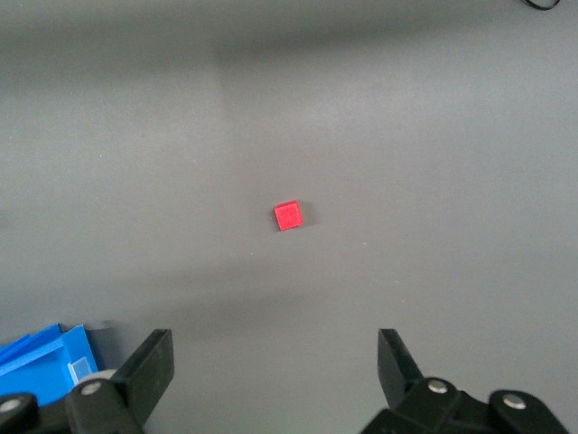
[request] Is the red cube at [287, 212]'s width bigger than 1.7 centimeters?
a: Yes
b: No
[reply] a
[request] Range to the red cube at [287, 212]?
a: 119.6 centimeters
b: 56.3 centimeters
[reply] b
